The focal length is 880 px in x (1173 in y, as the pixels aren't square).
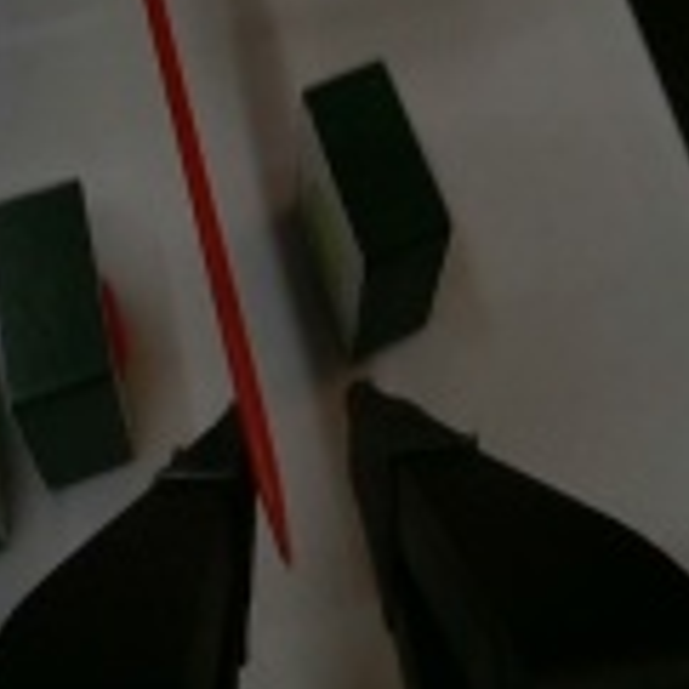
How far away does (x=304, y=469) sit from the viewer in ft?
0.56

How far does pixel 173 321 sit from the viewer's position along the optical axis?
0.592 ft

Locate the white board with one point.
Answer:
(640, 76)

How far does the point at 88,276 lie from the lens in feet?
0.47

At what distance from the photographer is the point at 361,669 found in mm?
161

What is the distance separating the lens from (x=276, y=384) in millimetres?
177

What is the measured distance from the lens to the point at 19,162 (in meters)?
0.19

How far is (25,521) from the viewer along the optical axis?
16.4cm
